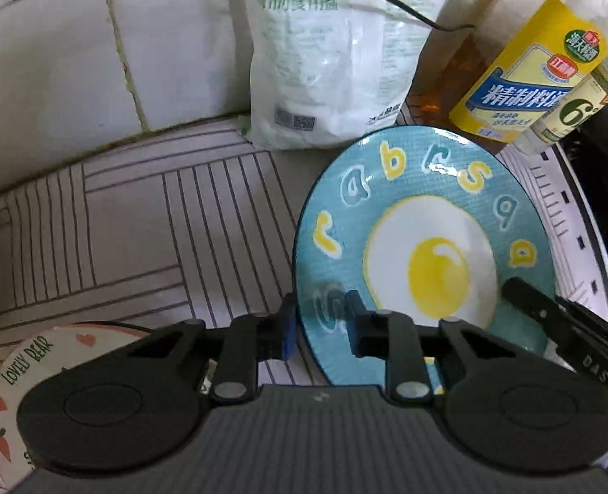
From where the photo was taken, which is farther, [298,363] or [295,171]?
[295,171]

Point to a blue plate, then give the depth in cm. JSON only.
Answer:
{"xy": [420, 229], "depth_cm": 19.5}

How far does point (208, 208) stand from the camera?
17.9 cm

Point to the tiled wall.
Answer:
[66,54]

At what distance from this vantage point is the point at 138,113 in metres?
0.169

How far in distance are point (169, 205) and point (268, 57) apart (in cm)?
10.4

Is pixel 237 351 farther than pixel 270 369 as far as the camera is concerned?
No

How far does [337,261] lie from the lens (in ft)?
0.572

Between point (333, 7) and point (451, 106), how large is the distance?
0.454ft

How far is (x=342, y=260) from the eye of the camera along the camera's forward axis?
0.579 ft

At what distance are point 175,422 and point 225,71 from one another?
18.5 cm

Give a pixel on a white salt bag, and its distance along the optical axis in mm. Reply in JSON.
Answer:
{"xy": [327, 54], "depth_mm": 117}

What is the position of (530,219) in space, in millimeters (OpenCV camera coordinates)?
(174, -18, 192)

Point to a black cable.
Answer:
(397, 3)

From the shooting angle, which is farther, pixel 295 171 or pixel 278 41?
pixel 295 171

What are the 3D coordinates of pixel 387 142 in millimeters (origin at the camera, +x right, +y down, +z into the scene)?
(53, -66, 183)

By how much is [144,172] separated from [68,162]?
7.0cm

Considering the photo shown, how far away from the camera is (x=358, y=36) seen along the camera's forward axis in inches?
4.46

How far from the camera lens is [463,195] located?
20.6 centimetres

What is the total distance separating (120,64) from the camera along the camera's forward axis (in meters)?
0.126

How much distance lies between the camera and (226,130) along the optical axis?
7.72 inches
